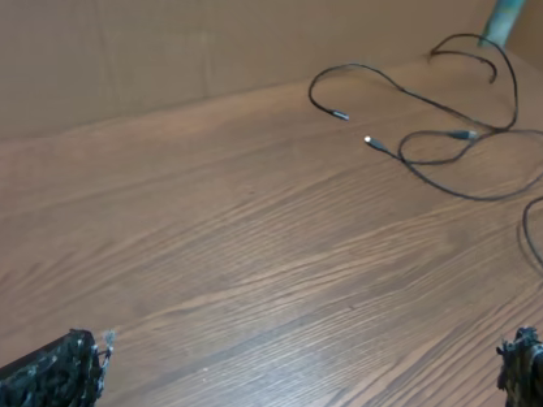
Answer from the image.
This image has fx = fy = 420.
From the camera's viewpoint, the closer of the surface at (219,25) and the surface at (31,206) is the surface at (31,206).
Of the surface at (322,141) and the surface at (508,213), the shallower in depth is the surface at (508,213).
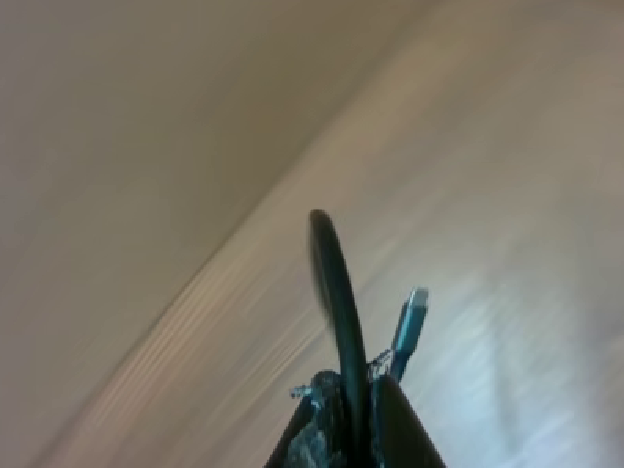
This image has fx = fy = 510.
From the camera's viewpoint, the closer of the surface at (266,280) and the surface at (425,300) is the surface at (425,300).
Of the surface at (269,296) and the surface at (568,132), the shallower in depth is the surface at (568,132).
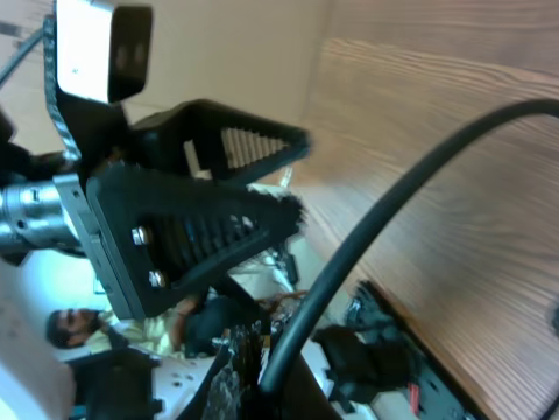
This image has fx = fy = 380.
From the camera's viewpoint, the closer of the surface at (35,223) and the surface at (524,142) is the surface at (35,223).
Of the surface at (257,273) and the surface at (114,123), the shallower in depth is the surface at (114,123).
